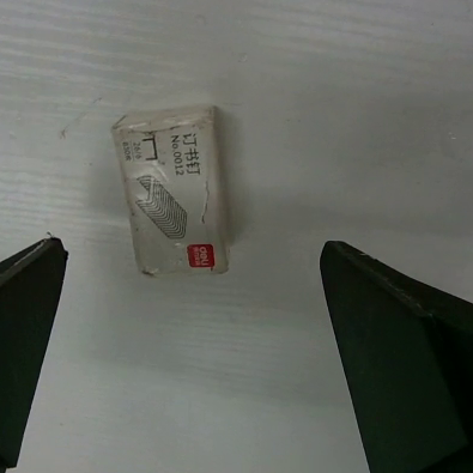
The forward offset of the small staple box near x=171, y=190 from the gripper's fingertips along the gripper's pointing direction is 12 millimetres.
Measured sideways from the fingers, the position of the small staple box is 6 millimetres to the left.
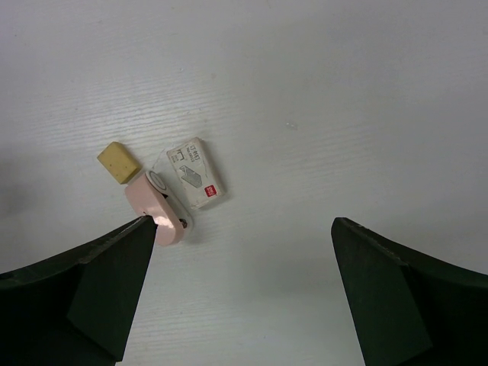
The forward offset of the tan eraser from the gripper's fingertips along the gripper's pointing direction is 102 millimetres.
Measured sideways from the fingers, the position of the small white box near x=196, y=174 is 38 millimetres to the left.
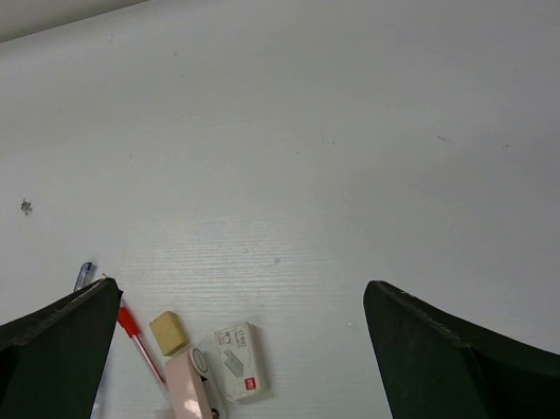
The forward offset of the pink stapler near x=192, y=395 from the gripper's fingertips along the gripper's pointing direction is 29 millimetres.
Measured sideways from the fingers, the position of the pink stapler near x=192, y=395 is 35 millimetres to the left.
